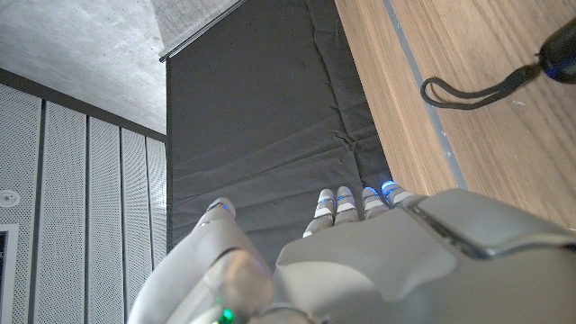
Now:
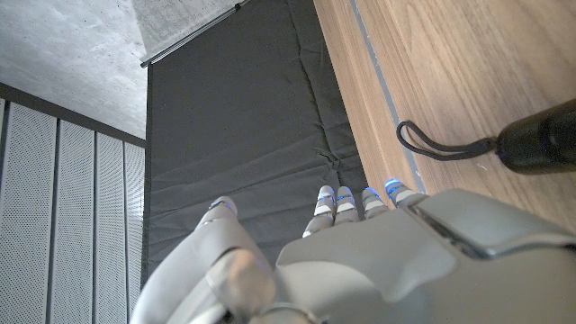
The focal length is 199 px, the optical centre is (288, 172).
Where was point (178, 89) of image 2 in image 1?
[195, 80]
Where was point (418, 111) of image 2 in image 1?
[445, 63]
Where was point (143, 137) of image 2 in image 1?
[163, 131]
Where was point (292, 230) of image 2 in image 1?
[310, 213]
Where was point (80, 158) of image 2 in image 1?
[108, 153]
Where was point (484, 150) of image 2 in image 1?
[522, 81]
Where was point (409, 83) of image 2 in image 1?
[435, 34]
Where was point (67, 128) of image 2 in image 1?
[95, 125]
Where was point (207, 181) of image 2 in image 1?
[225, 167]
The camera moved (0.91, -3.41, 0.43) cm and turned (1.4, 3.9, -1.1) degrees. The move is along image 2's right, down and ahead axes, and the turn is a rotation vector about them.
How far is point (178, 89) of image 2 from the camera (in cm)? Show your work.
Match in image 1: (195, 80)
Lens distortion: small, but non-square pixels can throw off triangulation
Estimated depth ≈ 92.6 cm
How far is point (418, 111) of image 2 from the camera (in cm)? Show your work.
Match in image 1: (445, 63)
Lens distortion: small, but non-square pixels can throw off triangulation
Estimated depth ≈ 20.7 cm
